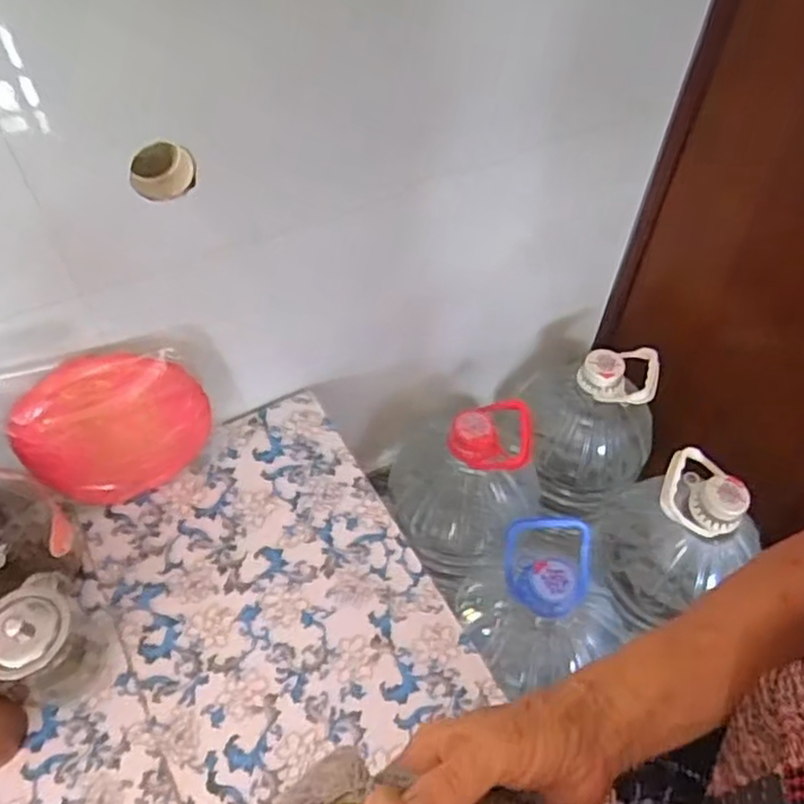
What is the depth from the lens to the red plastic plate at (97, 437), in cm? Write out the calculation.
Edges: (5, 425), (213, 425)
Physical size across the line of sight ~ 21.2 cm
Size in pixels = 213 - 5 = 208 px
Focal length ~ 710 px
Distance = focal length * physical size / size in pixels = 710 * 21.2 / 208 = 72.4 cm
